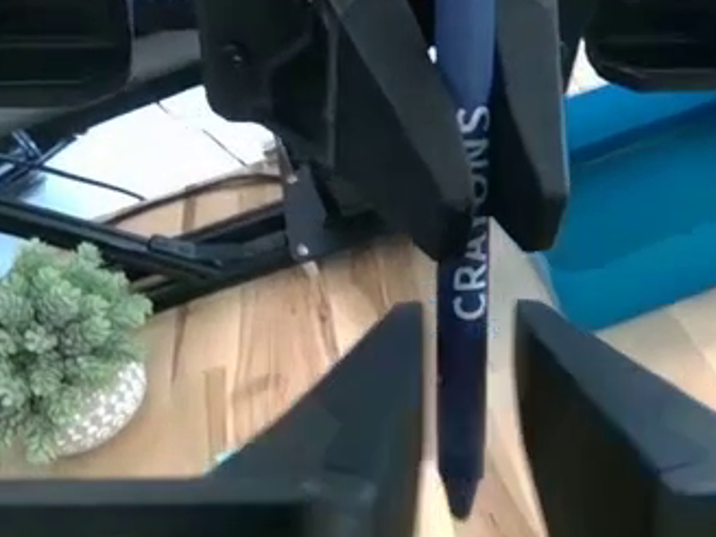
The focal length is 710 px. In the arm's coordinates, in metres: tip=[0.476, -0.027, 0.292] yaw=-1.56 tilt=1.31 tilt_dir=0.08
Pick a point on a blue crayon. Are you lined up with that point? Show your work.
Blue crayon: pixel (466, 252)
Going straight down, the gripper lands at: (479, 330)
Error right in the image ≈ 0.002 m
Error up in the image ≈ -0.002 m
Image right, in the arm's axes = (cos(yaw), sin(yaw)) = (cos(-1.56), sin(-1.56)) = (0.011, -1.000)
Image up, in the arm's axes = (-sin(yaw), cos(yaw)) = (1.000, 0.011)
Move = error right × image right + error up × image up = 0.002 × (0.011, -1.000) + (-0.002) × (1.000, 0.011) = (-0.002, -0.002) m
Target = tip + move = (0.476, -0.027) + (-0.002, -0.002) = (0.474, -0.029) m
Distance to move = √((-0.002)² + (-0.002)²) = 0.003 m
Lined up (within 0.02 m)? 0.003 < 0.02, so yes
